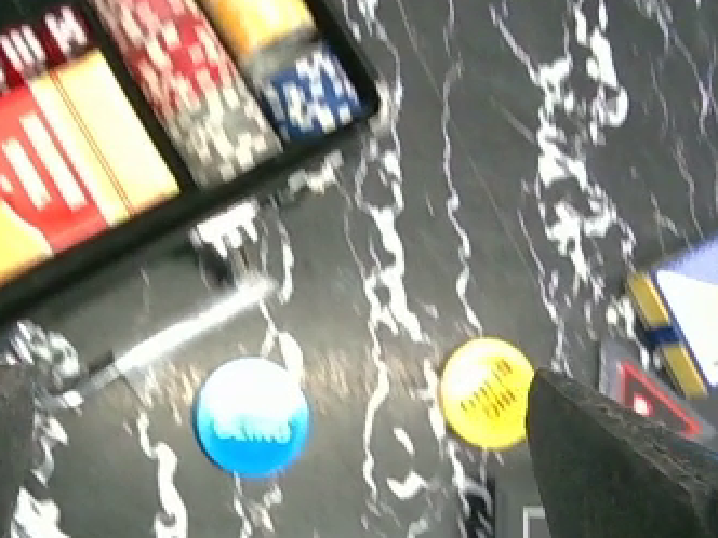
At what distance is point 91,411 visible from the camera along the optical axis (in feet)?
1.148

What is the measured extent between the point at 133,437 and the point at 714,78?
0.372 meters

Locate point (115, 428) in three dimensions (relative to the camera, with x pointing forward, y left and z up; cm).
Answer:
(35.2, 10.3, -6.8)

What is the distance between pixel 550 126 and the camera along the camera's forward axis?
45.2 centimetres

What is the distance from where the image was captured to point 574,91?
460mm

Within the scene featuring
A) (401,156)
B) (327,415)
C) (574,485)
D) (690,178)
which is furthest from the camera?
(690,178)

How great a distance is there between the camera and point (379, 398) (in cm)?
39.2

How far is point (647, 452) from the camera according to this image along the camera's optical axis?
0.347ft

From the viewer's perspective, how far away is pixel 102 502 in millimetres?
345

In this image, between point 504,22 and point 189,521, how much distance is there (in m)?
0.298

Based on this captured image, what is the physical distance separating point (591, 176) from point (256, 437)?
223mm

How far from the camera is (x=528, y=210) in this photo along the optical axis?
0.437 m

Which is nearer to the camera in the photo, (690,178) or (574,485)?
(574,485)

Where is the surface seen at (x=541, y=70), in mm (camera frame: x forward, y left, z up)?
(457, -95, 104)

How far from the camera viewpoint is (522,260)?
0.431m

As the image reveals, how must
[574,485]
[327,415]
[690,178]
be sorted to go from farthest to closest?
[690,178]
[327,415]
[574,485]

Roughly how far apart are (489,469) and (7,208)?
0.245m

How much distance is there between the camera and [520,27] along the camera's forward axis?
458 mm

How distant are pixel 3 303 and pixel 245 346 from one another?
0.361ft

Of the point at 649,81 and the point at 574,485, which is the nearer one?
the point at 574,485

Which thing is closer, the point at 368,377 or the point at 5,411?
the point at 5,411

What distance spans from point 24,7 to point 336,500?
25.9 centimetres

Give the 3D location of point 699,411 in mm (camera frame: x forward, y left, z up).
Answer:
(447, -174, -73)
